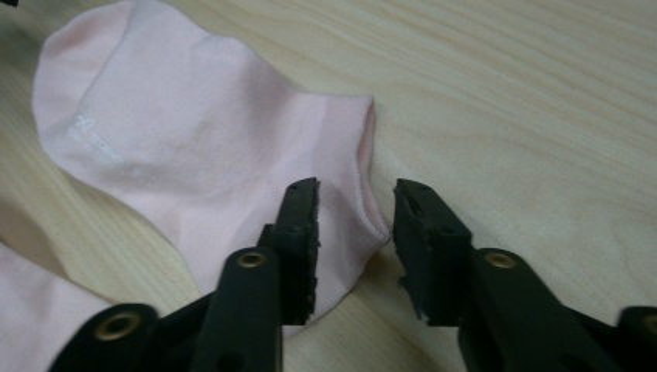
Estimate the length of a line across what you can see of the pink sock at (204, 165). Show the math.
Physical size ~ 7.7 cm
Opposite edges: (170, 240), (255, 55)
Size in the image = sqrt((255 - 170)**2 + (240 - 55)**2) = 204 px
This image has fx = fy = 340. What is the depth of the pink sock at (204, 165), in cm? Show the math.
Depth = focal length * physical size / size in the image = 340 * 7.7 / 204 = 12.8 cm
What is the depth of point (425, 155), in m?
0.128
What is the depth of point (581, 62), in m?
0.131
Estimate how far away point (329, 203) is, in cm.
10.1
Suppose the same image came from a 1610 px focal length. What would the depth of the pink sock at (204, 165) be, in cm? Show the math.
Depth = focal length * physical size / size in the image = 1610 * 7.7 / 204 = 60.8 cm
